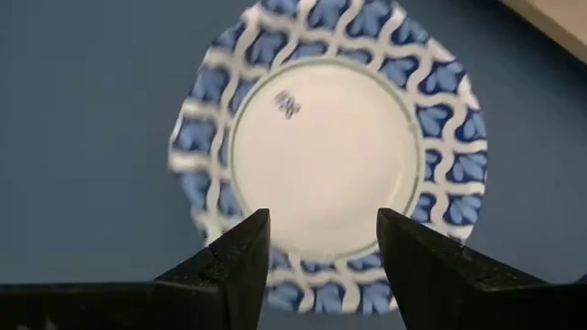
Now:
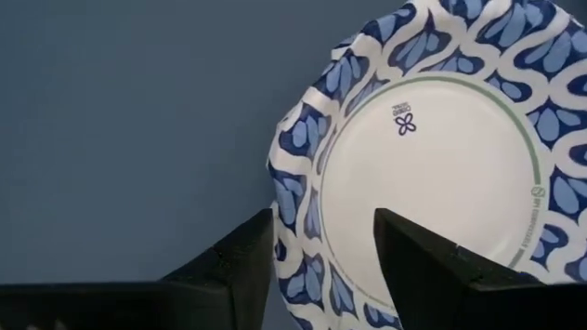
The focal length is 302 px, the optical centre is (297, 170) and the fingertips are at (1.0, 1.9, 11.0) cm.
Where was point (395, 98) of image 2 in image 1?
[273, 89]
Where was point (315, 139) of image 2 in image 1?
[204, 140]
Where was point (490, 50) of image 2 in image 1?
[324, 32]
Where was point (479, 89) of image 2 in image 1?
[339, 63]
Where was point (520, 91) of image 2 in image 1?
[365, 54]
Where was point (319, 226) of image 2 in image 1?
[239, 206]
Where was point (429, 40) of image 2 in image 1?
[272, 38]
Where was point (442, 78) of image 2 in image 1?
[306, 63]
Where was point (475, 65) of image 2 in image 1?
[322, 46]
